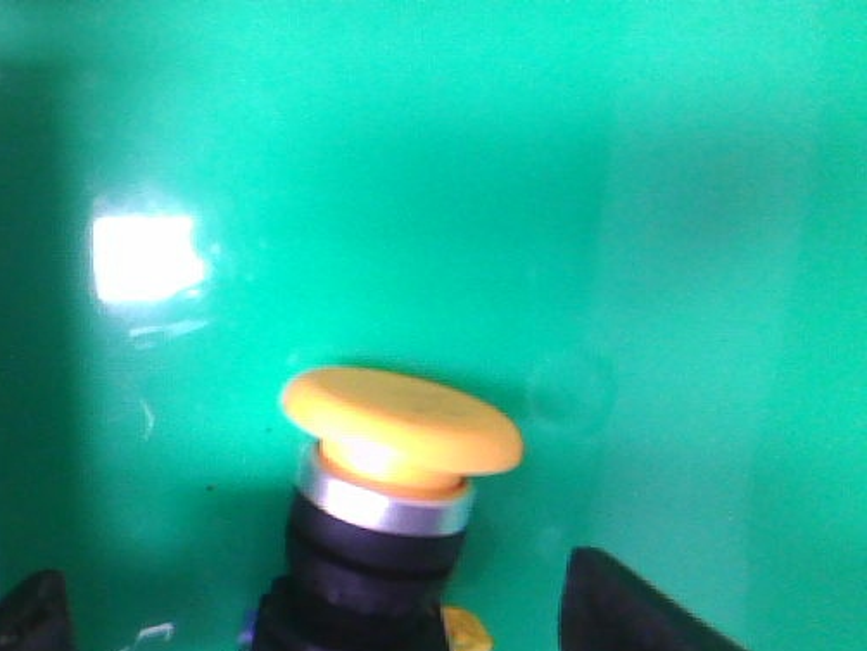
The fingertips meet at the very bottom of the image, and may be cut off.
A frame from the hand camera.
Query: What's the horizontal offset of the yellow cap near (x=396, y=432) from the tool tip in this view (mm)?
Result: Right by 10 millimeters
Query: Does the robot need to move its hand up or down, as its camera sees things, to point at the yellow cap near (x=396, y=432)?
Result: Up
Query: What is the forward (approach-axis) distance from the jaw tips to the yellow cap near (x=396, y=432) (mm)?
Result: 11 millimeters
